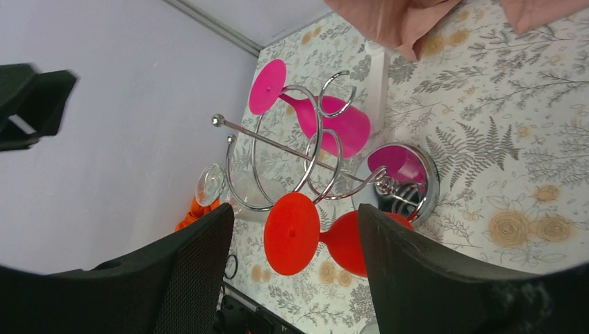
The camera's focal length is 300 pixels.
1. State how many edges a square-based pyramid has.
A square-based pyramid has eight edges.
2. What advance is still needed to bring the fingertips level with the rack at <406, 184>? A rough figure will do.
19 cm
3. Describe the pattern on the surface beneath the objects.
It is a pale surface printed with ferns, leaves and tan flowers.
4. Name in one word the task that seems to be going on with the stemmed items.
Hanging
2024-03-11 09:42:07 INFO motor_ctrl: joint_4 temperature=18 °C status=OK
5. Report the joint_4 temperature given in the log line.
18 °C
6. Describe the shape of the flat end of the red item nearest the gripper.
It is a round, flat disc.
7. Sideways distance, fingertips to the rack at <406, 184>? A rough figure will do.
right 16 cm
